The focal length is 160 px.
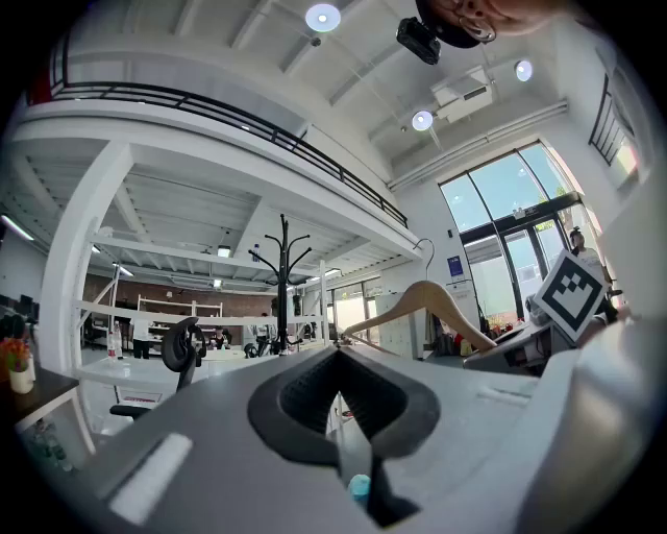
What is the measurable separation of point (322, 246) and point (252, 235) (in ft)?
4.449

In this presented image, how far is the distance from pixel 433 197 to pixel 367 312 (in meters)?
3.782

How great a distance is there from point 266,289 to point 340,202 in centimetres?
364.9

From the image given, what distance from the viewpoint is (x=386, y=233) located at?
249.2 cm

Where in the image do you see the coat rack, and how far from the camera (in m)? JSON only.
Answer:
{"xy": [283, 283], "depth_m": 0.802}

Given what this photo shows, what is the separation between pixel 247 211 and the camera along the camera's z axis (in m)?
1.893

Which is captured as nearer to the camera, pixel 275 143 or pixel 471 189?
pixel 275 143

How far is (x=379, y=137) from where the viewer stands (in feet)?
10.935

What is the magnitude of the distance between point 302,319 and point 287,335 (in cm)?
45.9

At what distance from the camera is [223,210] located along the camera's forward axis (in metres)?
1.783

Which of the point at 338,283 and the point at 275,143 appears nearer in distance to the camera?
the point at 275,143

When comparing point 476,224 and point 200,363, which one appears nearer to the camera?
point 200,363

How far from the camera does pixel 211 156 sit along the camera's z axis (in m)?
0.903

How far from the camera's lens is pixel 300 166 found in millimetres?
1408

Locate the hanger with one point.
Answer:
(422, 306)

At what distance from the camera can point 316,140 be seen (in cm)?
260.2

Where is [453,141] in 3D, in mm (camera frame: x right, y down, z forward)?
(3057, -3207, 2799)

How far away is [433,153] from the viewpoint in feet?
10.676

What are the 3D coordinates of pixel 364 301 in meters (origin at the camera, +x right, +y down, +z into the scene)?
(0.935, 1.130, 4.831)
